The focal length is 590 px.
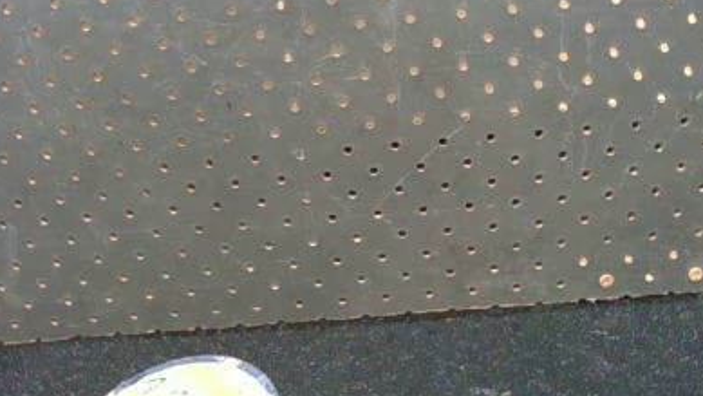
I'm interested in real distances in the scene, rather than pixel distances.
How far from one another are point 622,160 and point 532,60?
74 millimetres

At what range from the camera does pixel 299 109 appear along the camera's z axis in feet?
1.04

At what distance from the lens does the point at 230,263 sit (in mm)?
349

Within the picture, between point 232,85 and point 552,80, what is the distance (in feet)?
0.54

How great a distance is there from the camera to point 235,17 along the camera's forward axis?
30.6 cm

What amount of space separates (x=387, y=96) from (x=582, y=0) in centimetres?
10.6

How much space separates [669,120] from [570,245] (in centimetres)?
8.3

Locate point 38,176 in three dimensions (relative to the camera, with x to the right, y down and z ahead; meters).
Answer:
(-0.177, -0.012, 0.340)

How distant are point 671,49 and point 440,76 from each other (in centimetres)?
11.6

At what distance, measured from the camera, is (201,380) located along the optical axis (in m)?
0.26

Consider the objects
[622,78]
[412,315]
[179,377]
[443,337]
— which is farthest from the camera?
[412,315]

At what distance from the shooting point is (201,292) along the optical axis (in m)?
0.36

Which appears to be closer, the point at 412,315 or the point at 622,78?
the point at 622,78

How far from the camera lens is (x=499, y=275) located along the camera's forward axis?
1.115 ft

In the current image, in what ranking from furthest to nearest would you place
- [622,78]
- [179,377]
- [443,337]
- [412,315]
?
[412,315] → [443,337] → [622,78] → [179,377]

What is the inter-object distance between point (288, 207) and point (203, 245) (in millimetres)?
56

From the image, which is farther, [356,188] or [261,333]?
[261,333]

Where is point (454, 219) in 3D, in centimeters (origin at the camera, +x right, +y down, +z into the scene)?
(5.8, 1.2, 33.1)

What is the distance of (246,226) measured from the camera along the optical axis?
34.1 centimetres

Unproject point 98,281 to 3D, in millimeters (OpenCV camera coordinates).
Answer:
(-153, 51, 359)

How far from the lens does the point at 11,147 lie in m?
0.34

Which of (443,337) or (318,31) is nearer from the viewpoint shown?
(318,31)

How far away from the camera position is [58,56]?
319 mm
